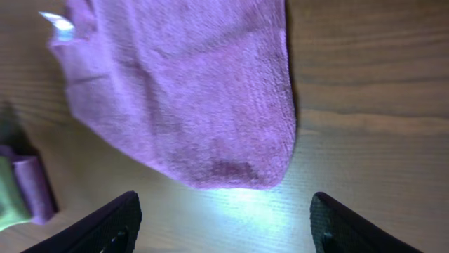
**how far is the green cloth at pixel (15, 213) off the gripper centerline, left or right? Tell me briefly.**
It's 33.0 centimetres left.

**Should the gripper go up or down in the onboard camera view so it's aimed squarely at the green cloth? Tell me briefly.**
Should be down.

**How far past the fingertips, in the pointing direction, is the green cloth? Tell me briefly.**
I'd say 19.4 centimetres.

